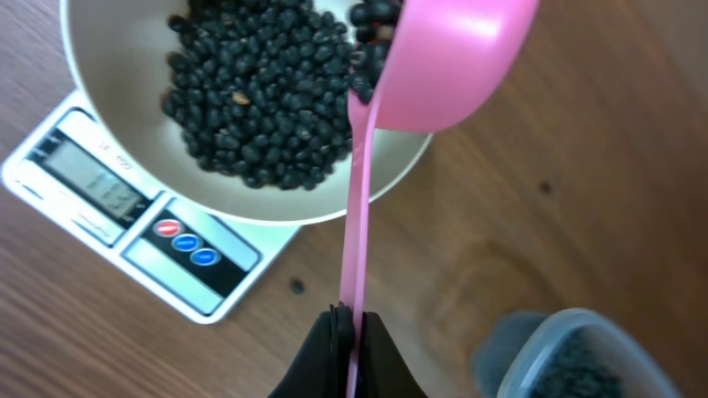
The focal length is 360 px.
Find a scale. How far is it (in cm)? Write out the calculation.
Position in the image: (197, 255)
Opposite edges: (32, 132), (256, 281)
Size in pixels = sqrt((256 - 32)**2 + (281 - 132)**2) = 269 px
True size ~ 15.4 cm
Depth = focal length * true size / size in pixels = 360 * 15.4 / 269 = 20.6 cm
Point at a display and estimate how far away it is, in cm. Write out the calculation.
Position in the image: (70, 161)
Opposite edges: (83, 192), (103, 167)
Size in pixels = sqrt((103 - 83)**2 + (192 - 167)**2) = 32 px
True size ~ 1.9 cm
Depth = focal length * true size / size in pixels = 360 * 1.9 / 32 = 21.4 cm
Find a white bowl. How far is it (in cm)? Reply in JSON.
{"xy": [118, 38], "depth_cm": 16.6}
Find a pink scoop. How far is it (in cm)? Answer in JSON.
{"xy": [458, 40], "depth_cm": 10.2}
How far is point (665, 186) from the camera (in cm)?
37.2
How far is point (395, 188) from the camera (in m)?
0.286
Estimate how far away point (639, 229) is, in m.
0.363
